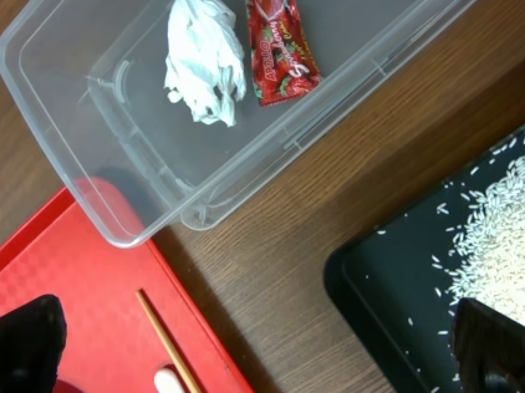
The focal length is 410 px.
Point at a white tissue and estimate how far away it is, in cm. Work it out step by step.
Pixel: (204, 57)
Edges: (168, 55), (242, 59)
Size in the image = sqrt((242 - 168)^2 + (59 - 55)^2) = 74 px
True size ≈ 6.0 cm
Depth = focal length * true size / size in the image = 410 * 6.0 / 74 = 33.2 cm
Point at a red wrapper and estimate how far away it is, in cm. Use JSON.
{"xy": [288, 76], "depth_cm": 30.2}
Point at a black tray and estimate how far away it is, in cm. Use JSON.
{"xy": [381, 276], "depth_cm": 30.6}
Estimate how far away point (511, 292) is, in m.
0.279
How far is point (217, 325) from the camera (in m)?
0.348
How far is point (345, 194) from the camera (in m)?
0.316
